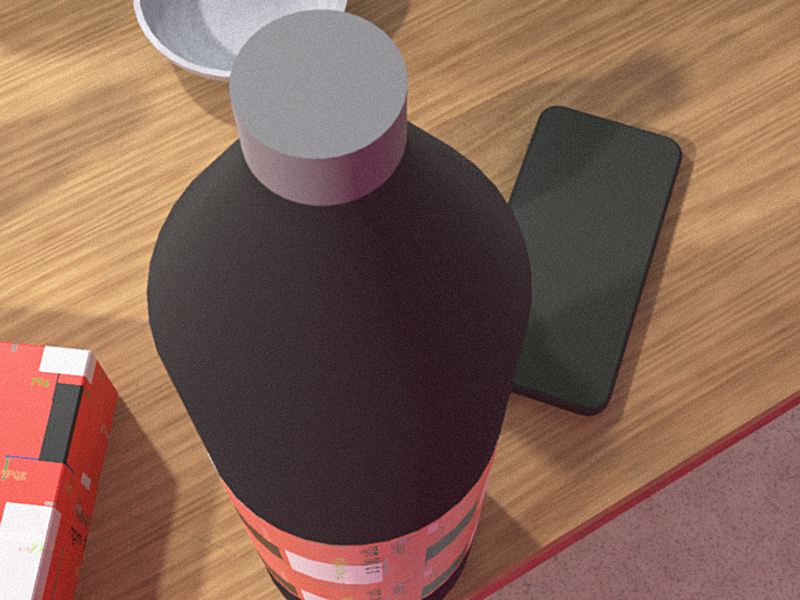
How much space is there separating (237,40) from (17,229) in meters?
0.139

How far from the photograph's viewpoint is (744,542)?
4.117 ft

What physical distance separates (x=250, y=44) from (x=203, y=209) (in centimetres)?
4.8

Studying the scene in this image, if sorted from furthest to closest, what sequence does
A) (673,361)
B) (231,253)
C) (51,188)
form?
(51,188)
(673,361)
(231,253)

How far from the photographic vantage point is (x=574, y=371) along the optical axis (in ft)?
1.645

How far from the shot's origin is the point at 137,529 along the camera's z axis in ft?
1.582

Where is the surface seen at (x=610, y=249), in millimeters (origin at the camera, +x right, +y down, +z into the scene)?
(93, -22, 525)

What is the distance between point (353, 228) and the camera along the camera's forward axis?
0.709ft

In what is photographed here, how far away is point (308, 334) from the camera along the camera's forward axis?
231 millimetres

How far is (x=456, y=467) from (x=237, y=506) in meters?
0.088

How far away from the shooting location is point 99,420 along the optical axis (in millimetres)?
481

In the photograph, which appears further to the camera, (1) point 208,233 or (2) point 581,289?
(2) point 581,289

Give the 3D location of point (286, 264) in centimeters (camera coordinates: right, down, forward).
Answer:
(-2.1, -0.7, 22.2)

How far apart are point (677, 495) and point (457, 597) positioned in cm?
85.5

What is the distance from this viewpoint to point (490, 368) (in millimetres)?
256

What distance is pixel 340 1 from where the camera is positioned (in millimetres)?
558

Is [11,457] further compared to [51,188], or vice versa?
[51,188]

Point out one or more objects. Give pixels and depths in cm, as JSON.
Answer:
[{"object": "bottle", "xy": [342, 318], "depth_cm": 22.9}]
